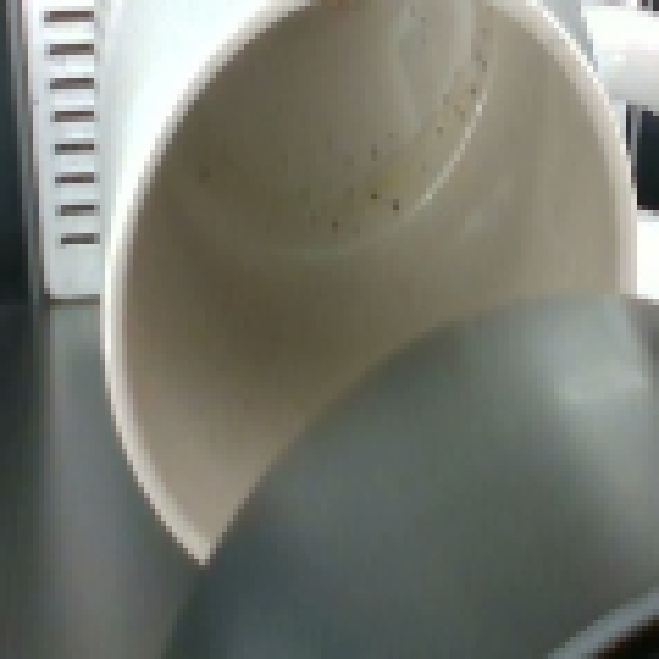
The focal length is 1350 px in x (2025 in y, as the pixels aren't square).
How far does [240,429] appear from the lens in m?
0.283

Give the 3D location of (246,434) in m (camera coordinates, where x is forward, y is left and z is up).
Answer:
(0.282, 0.017, -0.015)

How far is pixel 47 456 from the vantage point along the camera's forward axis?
30.3 cm

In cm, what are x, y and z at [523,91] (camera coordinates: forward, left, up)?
(28.5, -4.1, 3.4)

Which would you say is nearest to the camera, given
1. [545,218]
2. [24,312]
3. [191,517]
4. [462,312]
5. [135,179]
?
[135,179]

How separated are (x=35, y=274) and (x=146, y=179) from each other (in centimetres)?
11.9

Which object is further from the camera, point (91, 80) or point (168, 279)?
point (91, 80)

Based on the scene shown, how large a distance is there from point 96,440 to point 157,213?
0.135 ft

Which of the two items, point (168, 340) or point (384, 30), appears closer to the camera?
point (168, 340)

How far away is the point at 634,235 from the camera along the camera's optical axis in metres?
0.240

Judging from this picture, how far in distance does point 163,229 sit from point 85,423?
42 mm

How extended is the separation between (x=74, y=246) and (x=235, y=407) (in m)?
0.065

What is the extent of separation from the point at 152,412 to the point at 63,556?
4.4 cm

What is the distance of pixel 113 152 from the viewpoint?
0.795 ft

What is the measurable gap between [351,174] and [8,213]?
0.289 feet

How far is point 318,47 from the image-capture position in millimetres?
313

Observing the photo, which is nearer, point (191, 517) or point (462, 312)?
point (191, 517)

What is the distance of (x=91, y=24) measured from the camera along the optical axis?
1.005 ft

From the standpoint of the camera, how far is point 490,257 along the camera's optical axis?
300 millimetres

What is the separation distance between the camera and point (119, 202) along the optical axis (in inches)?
8.92

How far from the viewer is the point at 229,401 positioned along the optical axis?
0.936 feet

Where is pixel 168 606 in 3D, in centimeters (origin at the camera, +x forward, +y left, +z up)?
(27.5, 3.2, -3.7)

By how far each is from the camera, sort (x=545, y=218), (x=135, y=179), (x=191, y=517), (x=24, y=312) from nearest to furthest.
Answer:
(x=135, y=179)
(x=191, y=517)
(x=545, y=218)
(x=24, y=312)
